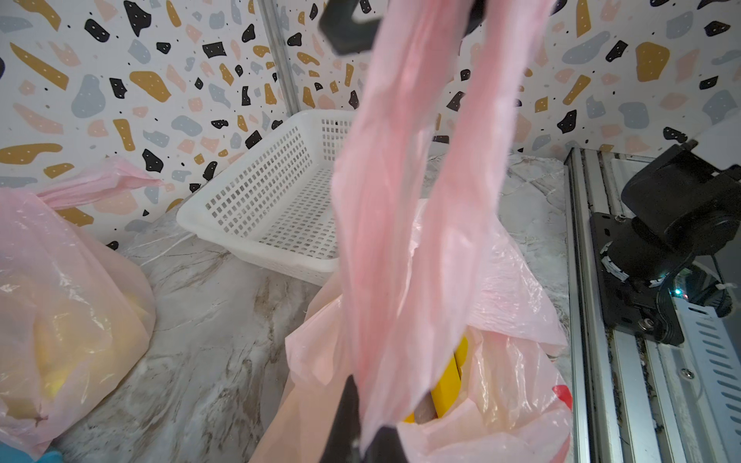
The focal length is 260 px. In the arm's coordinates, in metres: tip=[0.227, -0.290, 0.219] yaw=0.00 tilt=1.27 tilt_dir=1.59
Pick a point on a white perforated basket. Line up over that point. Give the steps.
White perforated basket: pixel (261, 211)
Where the gripper would land: below the picture
Gap right in the picture: about -0.196 m
Gap up in the picture: about 0.325 m
Picture right, in the arm's axes = (cos(yaw), sin(yaw)) = (cos(0.00), sin(0.00)) = (1.000, 0.000)
Picture up, in the arm's axes = (-sin(yaw), cos(yaw)) = (0.000, 1.000)
Move = gap right * picture right + gap up * picture up = -0.196 * (1.000, 0.000) + 0.325 * (0.000, 1.000) = (-0.196, 0.325) m
Goal = tip + move = (0.227, -0.290) + (-0.196, 0.325) = (0.031, 0.035) m
Length of the move = sqrt((-0.196)^2 + 0.325^2) = 0.380 m
Already lined up (within 0.02 m)? 0.380 >= 0.02, so no
